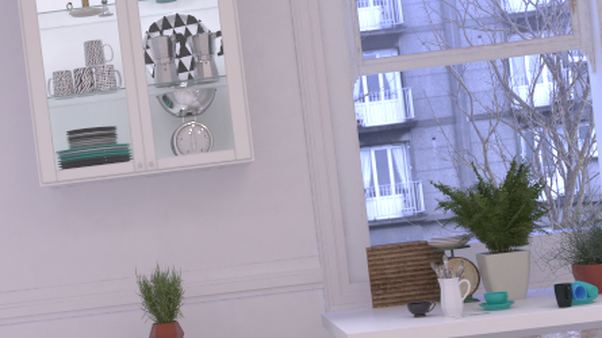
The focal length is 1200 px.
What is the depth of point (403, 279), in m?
4.607
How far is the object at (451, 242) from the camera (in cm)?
451.5
